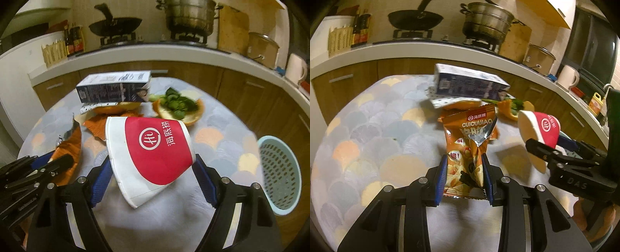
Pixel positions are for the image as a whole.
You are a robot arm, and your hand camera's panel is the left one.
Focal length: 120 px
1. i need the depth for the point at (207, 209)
Maybe 4.6 in.
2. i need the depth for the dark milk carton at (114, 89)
Maybe 7.1 in.
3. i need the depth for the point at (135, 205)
Maybe 3.8 in.
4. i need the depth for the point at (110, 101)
Maybe 7.6 in.
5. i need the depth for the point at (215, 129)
Maybe 8.3 in.
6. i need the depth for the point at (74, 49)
Maybe 24.1 in.
